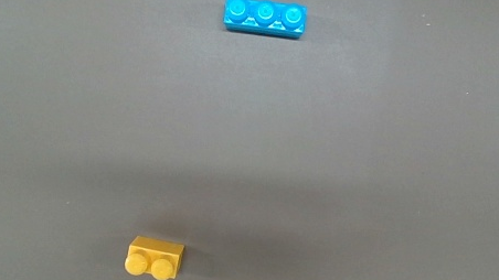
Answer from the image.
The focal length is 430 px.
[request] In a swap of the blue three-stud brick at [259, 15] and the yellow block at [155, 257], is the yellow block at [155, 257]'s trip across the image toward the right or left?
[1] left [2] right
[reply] 2
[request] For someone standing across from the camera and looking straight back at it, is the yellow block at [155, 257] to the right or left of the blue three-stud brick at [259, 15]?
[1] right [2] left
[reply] 1
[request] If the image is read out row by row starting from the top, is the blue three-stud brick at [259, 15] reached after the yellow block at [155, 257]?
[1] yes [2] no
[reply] 2
